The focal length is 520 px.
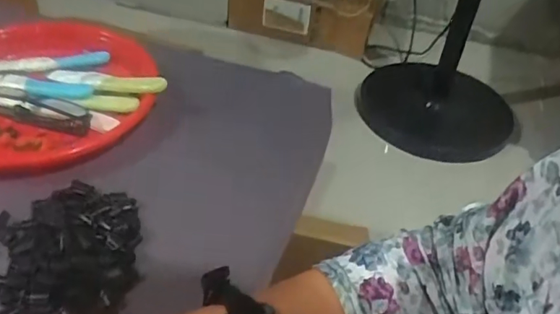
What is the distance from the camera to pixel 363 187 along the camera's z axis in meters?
1.366

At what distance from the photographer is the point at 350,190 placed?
1.350m

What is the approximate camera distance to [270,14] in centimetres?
180.9

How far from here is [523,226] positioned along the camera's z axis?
306mm

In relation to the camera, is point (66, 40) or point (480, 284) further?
point (66, 40)

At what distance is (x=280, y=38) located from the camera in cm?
185.5

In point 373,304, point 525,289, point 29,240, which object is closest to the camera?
point 525,289

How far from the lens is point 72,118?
20.41 inches

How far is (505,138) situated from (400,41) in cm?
97.8

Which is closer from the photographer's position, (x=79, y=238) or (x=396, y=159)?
(x=79, y=238)

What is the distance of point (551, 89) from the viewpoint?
1.876 meters

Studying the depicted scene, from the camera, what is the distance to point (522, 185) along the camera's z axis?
32.2cm

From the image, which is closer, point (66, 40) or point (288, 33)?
point (66, 40)

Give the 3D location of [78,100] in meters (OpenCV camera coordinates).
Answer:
(-0.221, -0.062, 0.554)

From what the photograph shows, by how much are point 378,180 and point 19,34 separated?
3.234 ft

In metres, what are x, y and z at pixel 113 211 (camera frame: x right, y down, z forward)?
(-0.146, 0.048, 0.449)

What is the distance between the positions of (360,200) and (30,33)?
0.965 meters

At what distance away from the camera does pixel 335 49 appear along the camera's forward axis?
1929 mm

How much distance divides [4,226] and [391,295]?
0.312 metres

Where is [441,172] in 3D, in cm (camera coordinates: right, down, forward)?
(44.3, 4.1, 146.6)

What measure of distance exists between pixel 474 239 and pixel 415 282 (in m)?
0.049

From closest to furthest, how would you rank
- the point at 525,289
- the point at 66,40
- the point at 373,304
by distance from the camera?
1. the point at 525,289
2. the point at 373,304
3. the point at 66,40

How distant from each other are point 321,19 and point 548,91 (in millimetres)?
818
